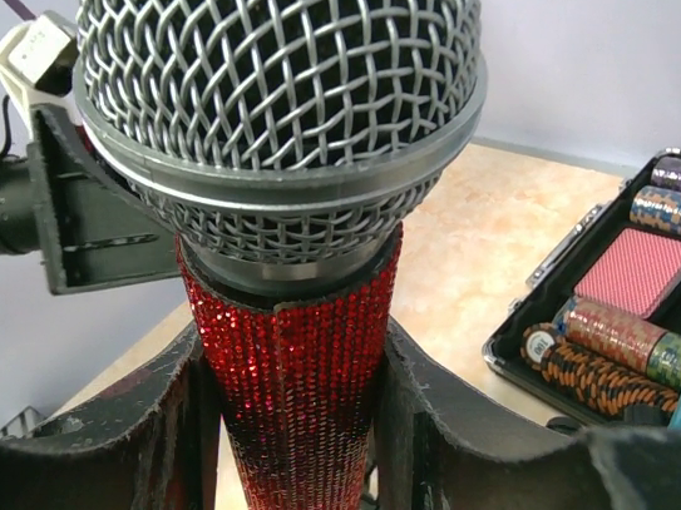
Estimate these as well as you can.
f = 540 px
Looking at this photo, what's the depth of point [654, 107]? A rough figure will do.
~56 cm.
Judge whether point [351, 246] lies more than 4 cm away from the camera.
Yep.
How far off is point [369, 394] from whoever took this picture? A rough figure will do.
~11 cm.
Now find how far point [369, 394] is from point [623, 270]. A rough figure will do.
~46 cm.
